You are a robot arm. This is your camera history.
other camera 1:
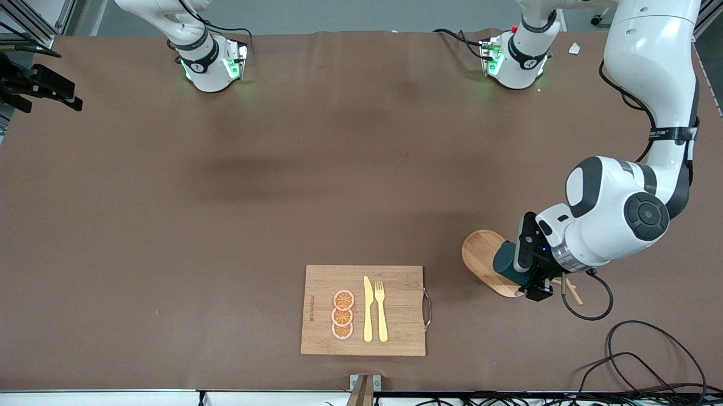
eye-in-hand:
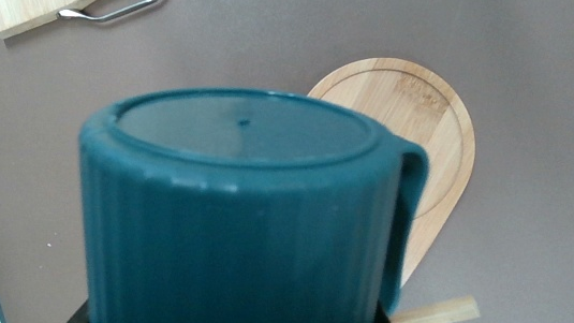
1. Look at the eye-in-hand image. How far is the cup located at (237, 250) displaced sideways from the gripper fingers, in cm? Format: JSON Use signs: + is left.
{"left_cm": -0.6}
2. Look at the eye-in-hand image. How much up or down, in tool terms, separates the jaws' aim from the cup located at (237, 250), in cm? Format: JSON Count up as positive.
{"up_cm": 5.1}
